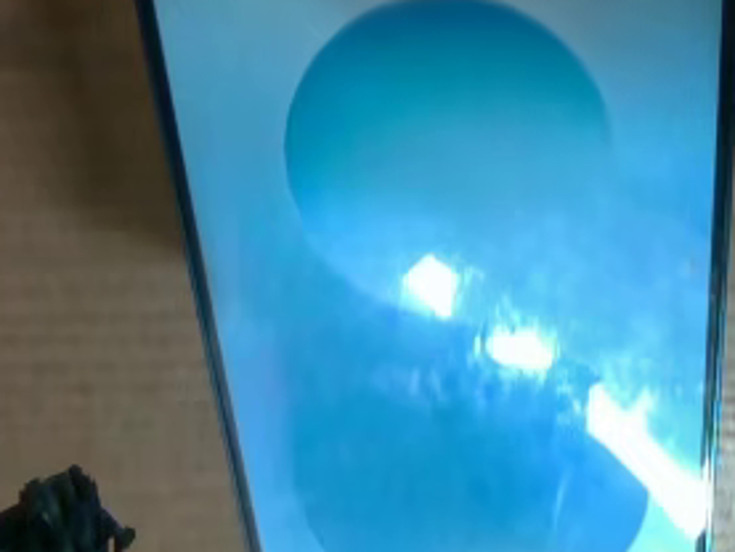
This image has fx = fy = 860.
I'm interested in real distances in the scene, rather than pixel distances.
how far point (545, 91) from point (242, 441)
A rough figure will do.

I'd say 7 cm.

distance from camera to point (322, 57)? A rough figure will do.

11 cm, roughly.

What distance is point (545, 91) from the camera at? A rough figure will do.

11 cm or so.

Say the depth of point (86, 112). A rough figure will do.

The camera is 13 cm from point (86, 112).

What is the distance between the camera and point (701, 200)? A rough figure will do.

It's about 11 cm away.

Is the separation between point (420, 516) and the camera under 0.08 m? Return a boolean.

False

